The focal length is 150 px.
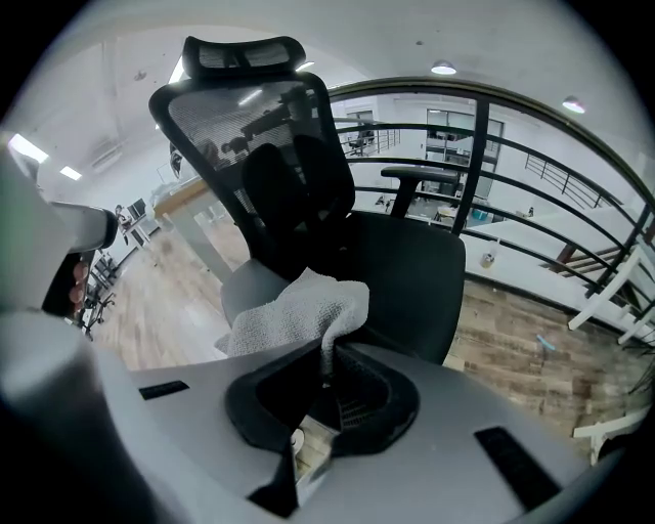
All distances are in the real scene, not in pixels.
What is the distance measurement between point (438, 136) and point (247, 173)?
6425 millimetres

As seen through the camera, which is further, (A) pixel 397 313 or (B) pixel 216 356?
(B) pixel 216 356

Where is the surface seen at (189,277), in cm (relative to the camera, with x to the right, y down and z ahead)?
(-145.3, 13.3, 130.6)

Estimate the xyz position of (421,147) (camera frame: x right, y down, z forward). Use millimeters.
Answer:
(3147, -3985, 4045)

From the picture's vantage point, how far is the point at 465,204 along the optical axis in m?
0.63

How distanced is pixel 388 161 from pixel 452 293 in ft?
2.45

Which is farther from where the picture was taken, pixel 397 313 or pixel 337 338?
pixel 397 313

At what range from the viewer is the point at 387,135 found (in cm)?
374.9

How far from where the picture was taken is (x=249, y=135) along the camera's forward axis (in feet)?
0.91

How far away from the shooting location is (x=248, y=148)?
28.4 centimetres

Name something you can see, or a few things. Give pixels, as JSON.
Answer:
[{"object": "cloth", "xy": [297, 312]}]

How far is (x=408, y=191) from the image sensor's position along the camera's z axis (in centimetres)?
47.1

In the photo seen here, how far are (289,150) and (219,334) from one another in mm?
1093

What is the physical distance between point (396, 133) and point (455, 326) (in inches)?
243.65

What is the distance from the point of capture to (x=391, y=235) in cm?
48.6

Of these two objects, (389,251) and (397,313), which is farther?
(389,251)

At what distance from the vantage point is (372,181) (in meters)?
2.93

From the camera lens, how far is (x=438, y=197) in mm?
711
